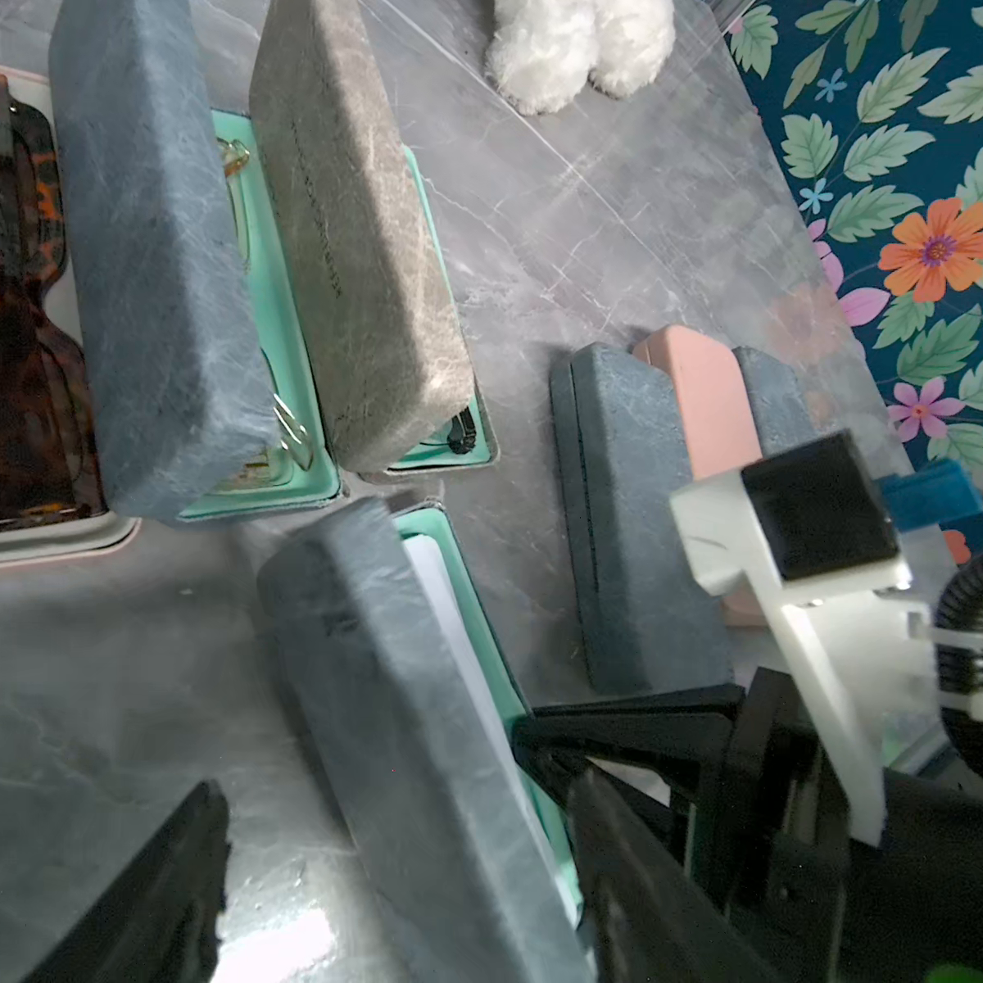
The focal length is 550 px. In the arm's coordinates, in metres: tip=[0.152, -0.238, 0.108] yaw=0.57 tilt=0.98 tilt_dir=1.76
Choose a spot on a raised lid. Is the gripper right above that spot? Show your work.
Raised lid: at (381, 649)
Spot straight below the gripper: (261, 778)
Gap right in the image ≈ 0.009 m
Gap up in the image ≈ 0.030 m
Image right, in the arm's axes = (cos(yaw), sin(yaw)) = (cos(0.57), sin(0.57)) = (0.842, 0.540)
Image up, in the arm's axes = (-sin(yaw), cos(yaw)) = (-0.540, 0.842)
Move = gap right × image right + gap up × image up = 0.009 × (0.842, 0.540) + 0.030 × (-0.540, 0.842) = (-0.009, 0.030) m
Goal = tip + move = (0.152, -0.238) + (-0.009, 0.030) = (0.143, -0.208) m
Length of the move = √((-0.009)² + 0.030²) = 0.031 m
Lined up (within 0.02 m)? 0.031 ≥ 0.02, so no
